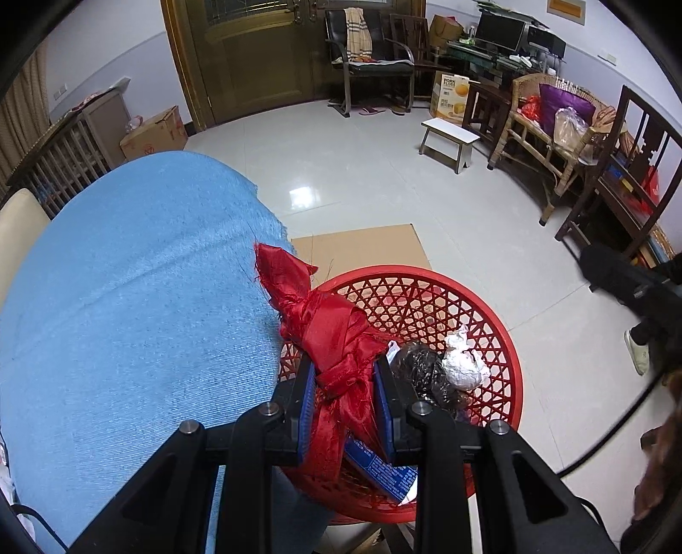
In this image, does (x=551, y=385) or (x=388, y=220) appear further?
(x=388, y=220)

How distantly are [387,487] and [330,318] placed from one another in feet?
0.544

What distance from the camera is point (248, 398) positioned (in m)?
0.156

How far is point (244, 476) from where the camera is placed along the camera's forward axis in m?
0.049

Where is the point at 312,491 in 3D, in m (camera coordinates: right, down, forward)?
(-0.021, 0.151, 0.156)

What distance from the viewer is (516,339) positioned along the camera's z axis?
769mm

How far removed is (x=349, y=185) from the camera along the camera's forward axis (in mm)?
1218

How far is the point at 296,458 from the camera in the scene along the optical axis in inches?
2.62

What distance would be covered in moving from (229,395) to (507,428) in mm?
161

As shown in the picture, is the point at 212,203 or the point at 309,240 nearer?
the point at 212,203

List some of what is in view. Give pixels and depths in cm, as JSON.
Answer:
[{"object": "blue-covered bench", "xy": [128, 277], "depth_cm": 21.5}, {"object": "red basket", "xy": [503, 341], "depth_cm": 21.9}]

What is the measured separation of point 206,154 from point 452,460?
2.104 metres

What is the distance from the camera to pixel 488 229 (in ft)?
3.406

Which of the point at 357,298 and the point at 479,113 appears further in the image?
the point at 479,113

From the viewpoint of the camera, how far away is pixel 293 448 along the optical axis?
0.067 m

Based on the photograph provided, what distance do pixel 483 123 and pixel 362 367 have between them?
6.905ft

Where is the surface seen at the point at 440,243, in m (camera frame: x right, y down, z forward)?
(0.413, -0.202, 1.005)

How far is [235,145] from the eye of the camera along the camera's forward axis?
5.158 feet
